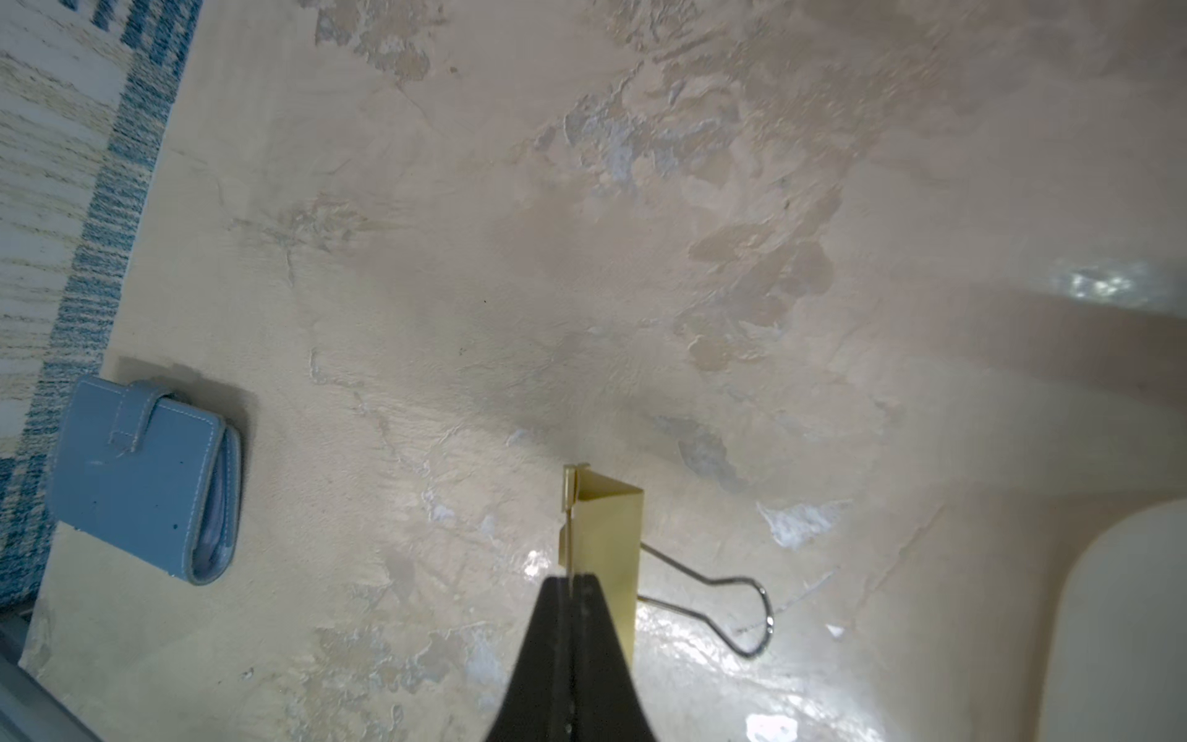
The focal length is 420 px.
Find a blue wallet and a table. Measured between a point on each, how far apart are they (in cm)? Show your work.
Blue wallet: pixel (144, 475), depth ~ 19.3 cm
Table: pixel (514, 257), depth ~ 17.3 cm
Offset across the image ~ 19.7 cm
Depth offset = 19.3 - 17.3 = 2.0 cm
Total distance = sqrt(offset across the image**2 + depth offset**2) = sqrt(19.7**2 + 2.0**2) = 19.8 cm
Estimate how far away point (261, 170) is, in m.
0.209
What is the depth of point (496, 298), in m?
0.175
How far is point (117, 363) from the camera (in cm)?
23.0
